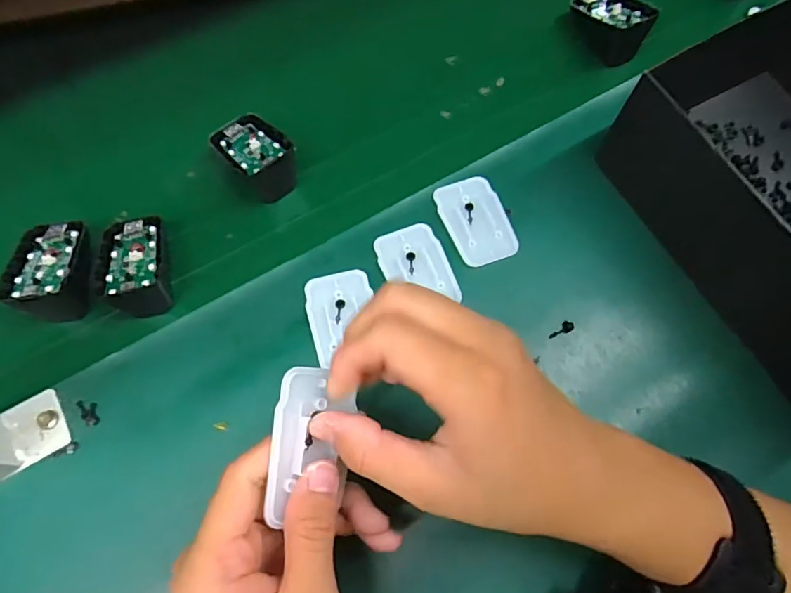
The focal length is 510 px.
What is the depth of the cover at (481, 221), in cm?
37.0
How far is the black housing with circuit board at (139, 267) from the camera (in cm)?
35.0
